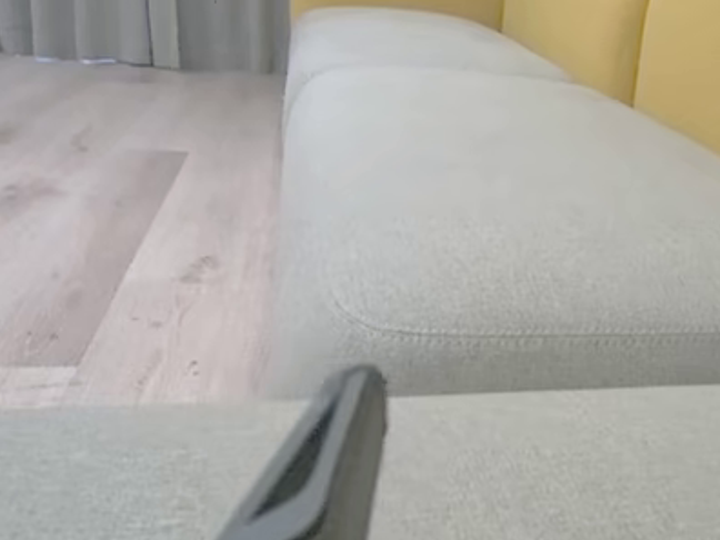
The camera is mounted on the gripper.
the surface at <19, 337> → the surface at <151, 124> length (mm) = 1430
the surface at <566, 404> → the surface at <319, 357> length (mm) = 239
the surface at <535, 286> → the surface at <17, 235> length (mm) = 1326
